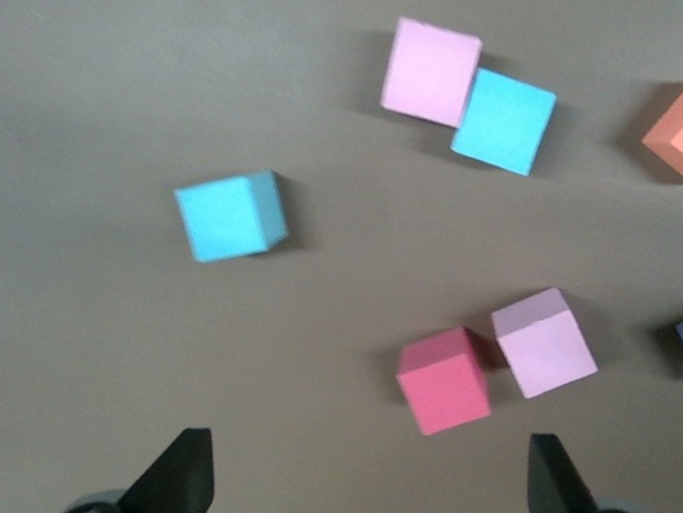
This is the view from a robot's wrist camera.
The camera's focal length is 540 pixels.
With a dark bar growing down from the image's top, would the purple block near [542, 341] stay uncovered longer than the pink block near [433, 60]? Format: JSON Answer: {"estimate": "yes"}
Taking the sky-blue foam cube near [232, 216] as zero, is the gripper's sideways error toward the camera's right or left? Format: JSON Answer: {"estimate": "right"}
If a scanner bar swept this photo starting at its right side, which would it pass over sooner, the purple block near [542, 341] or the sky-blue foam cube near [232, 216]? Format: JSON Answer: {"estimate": "the purple block"}
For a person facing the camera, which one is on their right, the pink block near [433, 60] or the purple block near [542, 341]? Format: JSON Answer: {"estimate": "the pink block"}
